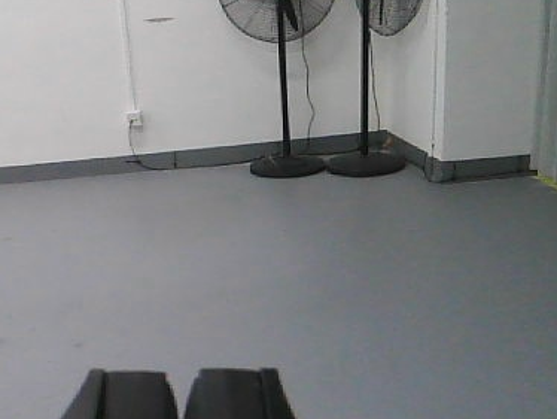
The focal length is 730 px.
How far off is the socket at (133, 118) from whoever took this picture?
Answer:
approx. 392 cm
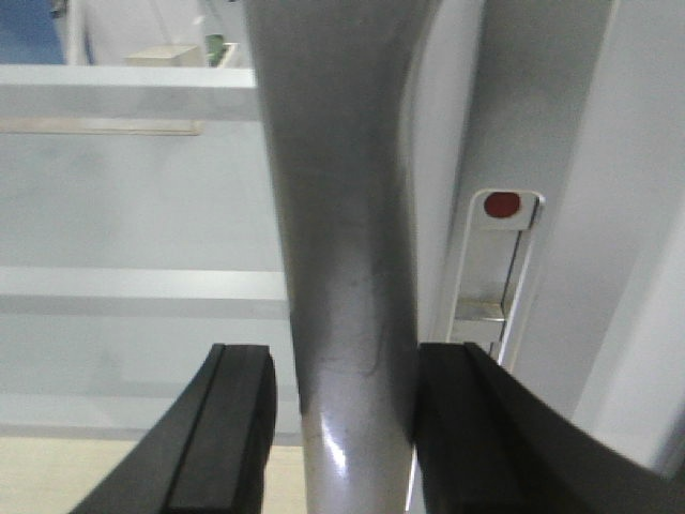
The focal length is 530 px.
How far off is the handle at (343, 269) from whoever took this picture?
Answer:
approx. 8 cm
